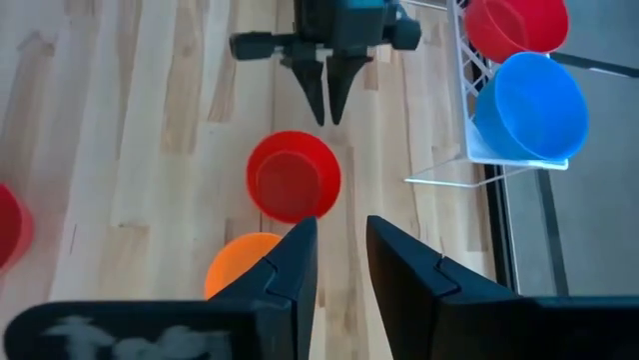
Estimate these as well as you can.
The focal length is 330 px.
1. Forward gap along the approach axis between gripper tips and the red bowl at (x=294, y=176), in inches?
12.7 inches
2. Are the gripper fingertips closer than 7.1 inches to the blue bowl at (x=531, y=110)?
No
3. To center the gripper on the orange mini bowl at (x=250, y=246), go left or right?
Left
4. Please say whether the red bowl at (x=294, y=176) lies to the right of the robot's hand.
No
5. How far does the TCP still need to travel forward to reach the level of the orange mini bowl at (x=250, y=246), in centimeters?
23.9 centimeters
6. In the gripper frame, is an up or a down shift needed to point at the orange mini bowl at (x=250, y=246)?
Down
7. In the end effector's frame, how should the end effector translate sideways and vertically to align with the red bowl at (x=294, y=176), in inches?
Left by 1.7 inches and down by 3.9 inches
